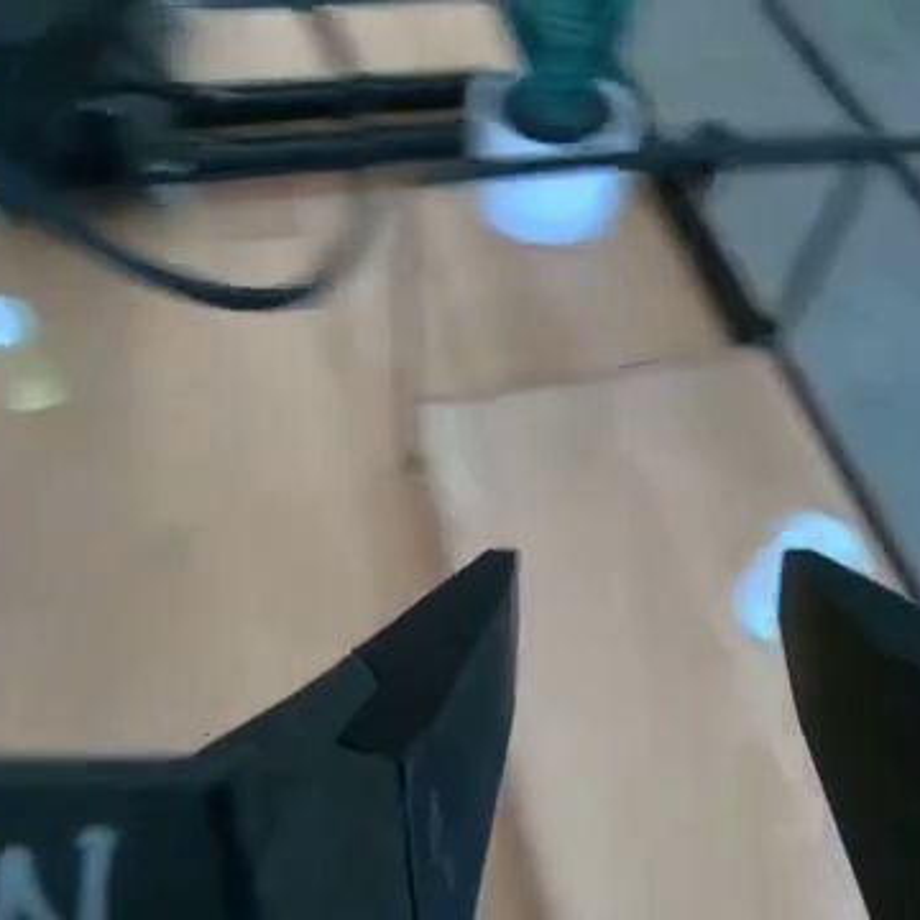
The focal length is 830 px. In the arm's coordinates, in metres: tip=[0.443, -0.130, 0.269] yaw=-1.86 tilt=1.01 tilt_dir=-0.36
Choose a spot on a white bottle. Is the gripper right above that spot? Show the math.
White bottle: at (760, 601)
Where the gripper would land: (518, 912)
Error right in the image ≈ 0.095 m
Error up in the image ≈ 0.112 m
Image right, in the arm's axes = (cos(yaw), sin(yaw)) = (cos(-1.86), sin(-1.86)) = (-0.285, -0.958)
Image up, in the arm's axes = (-sin(yaw), cos(yaw)) = (0.958, -0.285)
Move = error right * image right + error up * image up = 0.095 * (-0.285, -0.958) + 0.112 * (0.958, -0.285) = (0.080, -0.123) m
Goal = tip + move = (0.443, -0.130) + (0.080, -0.123) = (0.523, -0.253) m
Distance to move = sqrt(0.080^2 + (-0.123)^2) = 0.147 m
Lined up (within 0.02 m)? 0.147 >= 0.02, so no
